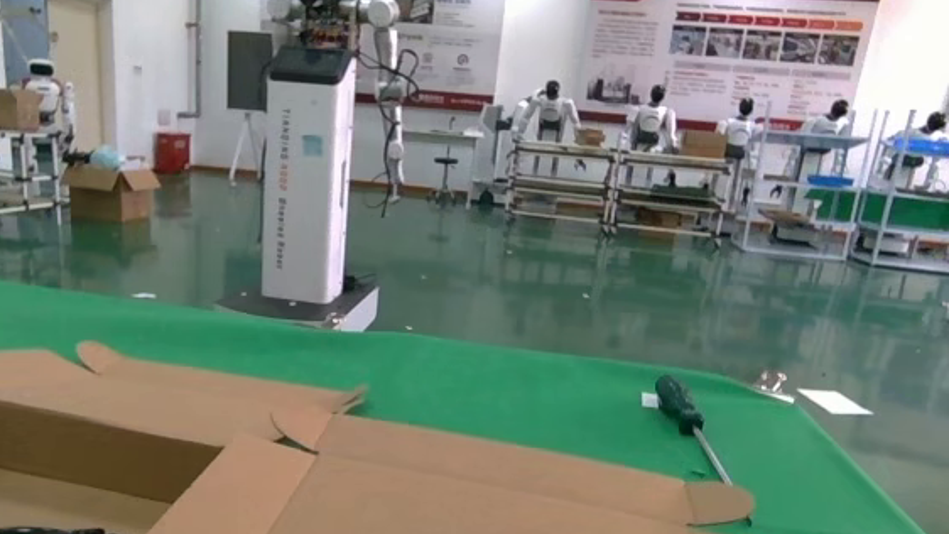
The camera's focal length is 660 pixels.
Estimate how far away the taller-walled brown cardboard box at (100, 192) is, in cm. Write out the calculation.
True size ≈ 62.2 cm
Edges: (70, 192), (152, 192)
Size in pixels = 152 - 70 = 82 px
Distance from the camera = focal length · true size / size in pixels = 660 · 62.2 / 82 = 500.6 cm
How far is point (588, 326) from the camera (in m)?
3.508
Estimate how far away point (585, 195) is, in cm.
585.1
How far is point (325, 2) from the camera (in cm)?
247.4
